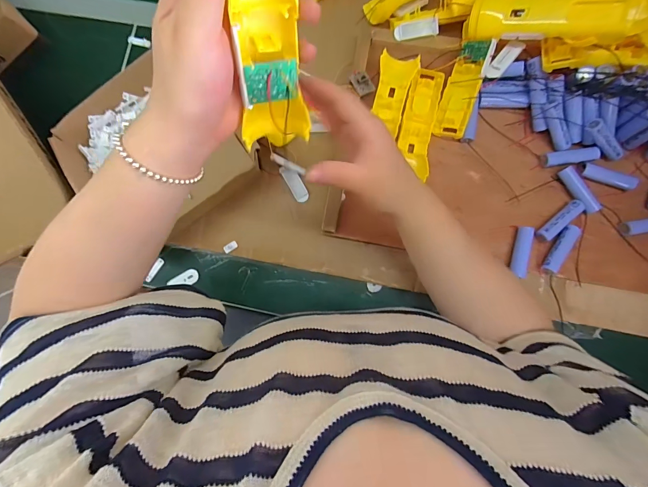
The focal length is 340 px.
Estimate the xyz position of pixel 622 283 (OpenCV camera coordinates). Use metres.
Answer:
(0.381, 0.051, 0.439)

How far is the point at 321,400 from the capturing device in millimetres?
219

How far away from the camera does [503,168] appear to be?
45.4cm

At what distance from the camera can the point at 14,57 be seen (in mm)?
502

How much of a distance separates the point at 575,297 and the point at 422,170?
0.844ft

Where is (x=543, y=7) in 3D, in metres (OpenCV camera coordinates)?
(0.247, -0.266, 0.383)

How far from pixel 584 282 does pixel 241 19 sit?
48.7cm

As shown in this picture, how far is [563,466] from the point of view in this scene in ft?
0.60

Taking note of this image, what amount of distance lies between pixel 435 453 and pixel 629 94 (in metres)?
0.48

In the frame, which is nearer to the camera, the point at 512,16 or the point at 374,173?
the point at 374,173

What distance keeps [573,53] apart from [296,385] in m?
0.50

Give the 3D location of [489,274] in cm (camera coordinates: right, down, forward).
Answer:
(16.1, 3.0, 33.3)

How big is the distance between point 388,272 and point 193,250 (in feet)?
0.93

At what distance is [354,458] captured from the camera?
0.19m

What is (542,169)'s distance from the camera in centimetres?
45.3

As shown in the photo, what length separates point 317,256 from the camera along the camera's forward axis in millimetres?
474

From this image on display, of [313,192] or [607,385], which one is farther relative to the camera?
[313,192]

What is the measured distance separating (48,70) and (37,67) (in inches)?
0.56

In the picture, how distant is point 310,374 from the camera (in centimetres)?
23.9

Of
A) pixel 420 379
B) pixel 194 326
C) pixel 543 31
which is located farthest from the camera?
pixel 543 31

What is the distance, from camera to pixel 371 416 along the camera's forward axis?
8.18 inches

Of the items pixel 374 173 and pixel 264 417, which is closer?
pixel 264 417

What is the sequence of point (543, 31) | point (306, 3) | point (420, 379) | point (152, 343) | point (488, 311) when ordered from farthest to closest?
1. point (543, 31)
2. point (488, 311)
3. point (152, 343)
4. point (420, 379)
5. point (306, 3)
